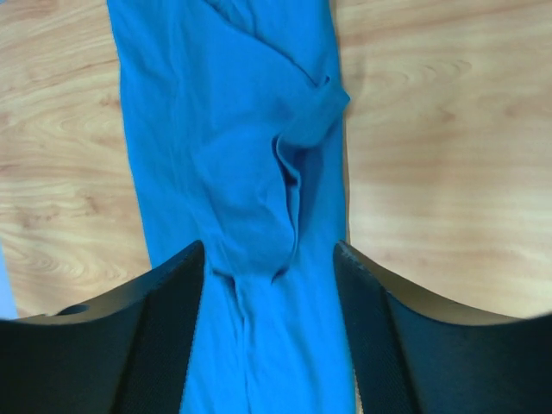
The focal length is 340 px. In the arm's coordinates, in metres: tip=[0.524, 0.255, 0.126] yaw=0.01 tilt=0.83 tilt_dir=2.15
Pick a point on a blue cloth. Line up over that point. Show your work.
Blue cloth: pixel (235, 99)
Where the gripper would land: (342, 211)
Error right in the image: about -0.084 m
Error up in the image: about 0.079 m
Image right, in the arm's axes = (cos(yaw), sin(yaw)) = (cos(0.01), sin(0.01)) = (1.000, 0.010)
Image up, in the arm's axes = (-sin(yaw), cos(yaw)) = (-0.010, 1.000)
Move = error right * image right + error up * image up = -0.084 * (1.000, 0.010) + 0.079 * (-0.010, 1.000) = (-0.085, 0.078) m
New position = tip + move = (0.524, 0.255) + (-0.085, 0.078) = (0.439, 0.333) m
Distance to move = sqrt((-0.085)^2 + 0.078^2) = 0.115 m
Already lined up (within 0.02 m)? 0.115 >= 0.02, so no
